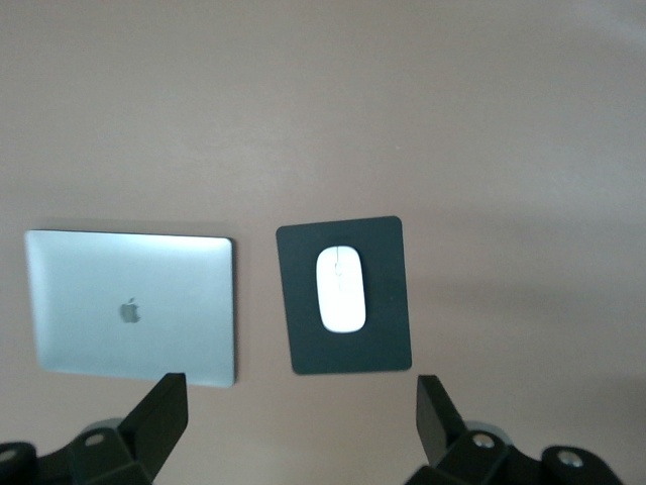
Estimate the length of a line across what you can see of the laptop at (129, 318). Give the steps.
Physical size ≈ 21.1 cm
Edges: (127, 377), (133, 235)
Apparent size = sqrt((133 - 127)^2 + (377 - 235)^2) = 142 px
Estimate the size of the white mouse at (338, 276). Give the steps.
Physical size ≈ 11.1 cm
Edges: (336, 247), (344, 332)
Apparent size = sqrt((344 - 336)^2 + (332 - 247)^2) = 85 px
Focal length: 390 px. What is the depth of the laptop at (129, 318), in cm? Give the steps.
Depth = focal length * physical size / apparent size = 390 * 21.1 / 142 = 58.0 cm
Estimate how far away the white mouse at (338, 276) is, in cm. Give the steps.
Depth = focal length * physical size / apparent size = 390 * 11.1 / 85 = 50.9 cm
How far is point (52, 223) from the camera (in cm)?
55.2
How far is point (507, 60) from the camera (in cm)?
45.7
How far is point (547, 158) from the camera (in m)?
0.467
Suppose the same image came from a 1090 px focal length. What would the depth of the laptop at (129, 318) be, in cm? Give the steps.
Depth = focal length * physical size / apparent size = 1090 * 21.1 / 142 = 162.0 cm
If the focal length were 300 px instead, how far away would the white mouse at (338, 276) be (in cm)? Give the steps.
Depth = focal length * physical size / apparent size = 300 * 11.1 / 85 = 39.2 cm
